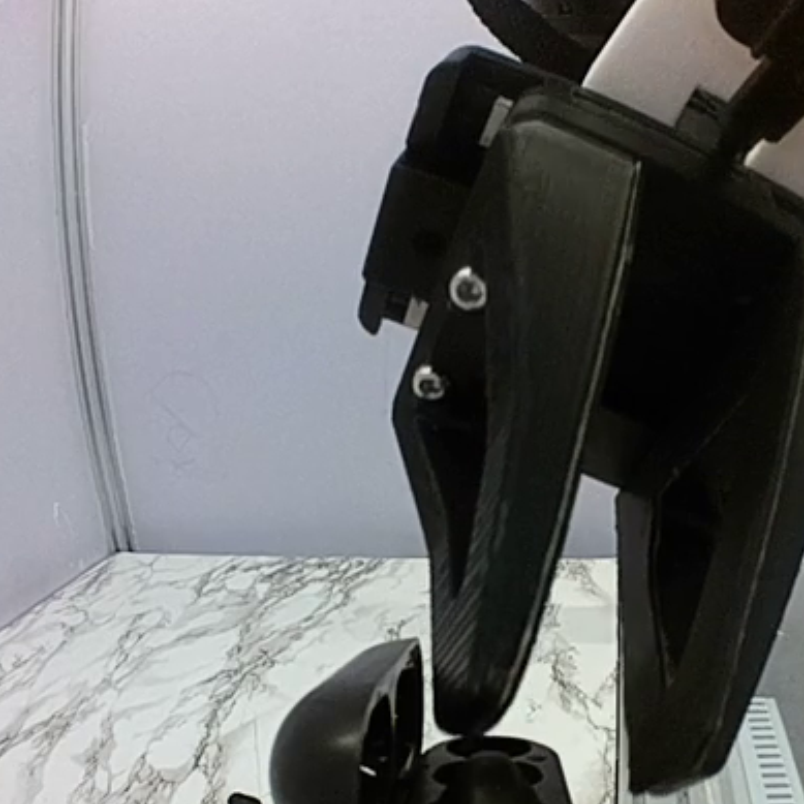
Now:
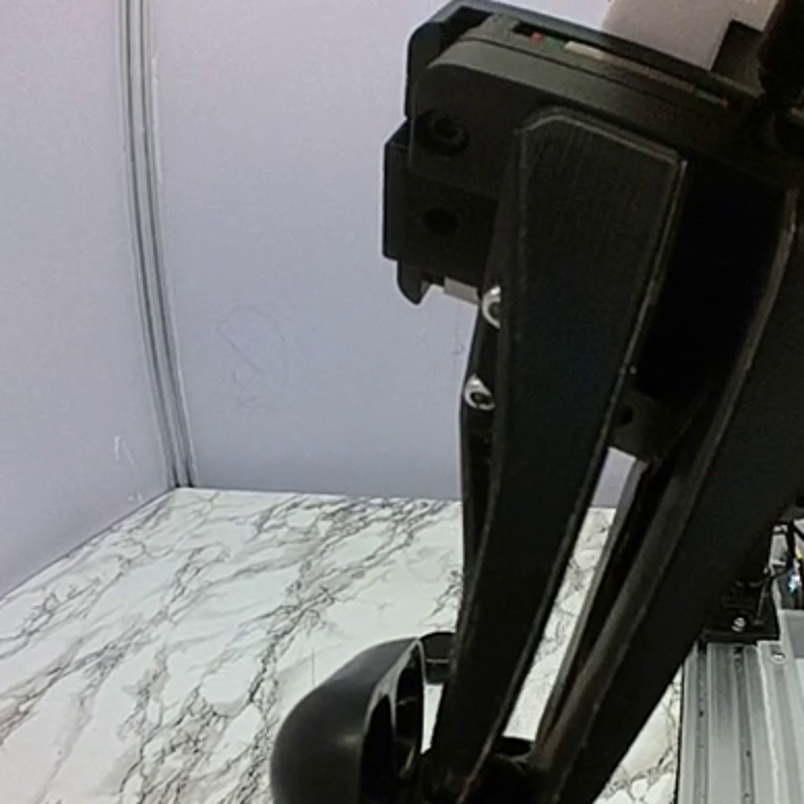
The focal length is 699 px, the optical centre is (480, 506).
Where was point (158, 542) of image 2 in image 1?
[100, 609]
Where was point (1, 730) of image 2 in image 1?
out of view
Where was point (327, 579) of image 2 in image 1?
[266, 642]
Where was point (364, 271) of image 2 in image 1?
[293, 333]
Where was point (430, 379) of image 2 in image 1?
[361, 438]
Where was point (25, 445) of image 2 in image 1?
out of view
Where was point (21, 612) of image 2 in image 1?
out of view
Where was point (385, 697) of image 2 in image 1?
on the gripper
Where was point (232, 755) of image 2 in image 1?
out of view
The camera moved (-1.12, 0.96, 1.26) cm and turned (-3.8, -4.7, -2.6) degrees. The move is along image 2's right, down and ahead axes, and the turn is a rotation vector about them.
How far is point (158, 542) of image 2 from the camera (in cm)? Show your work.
Match in image 1: (100, 609)
Lens distortion: too large to triangulate
Estimated depth ≈ 77.1 cm
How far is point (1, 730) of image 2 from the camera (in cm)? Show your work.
Match in image 1: out of view, so can't triangulate
Estimated depth ≈ 44.3 cm
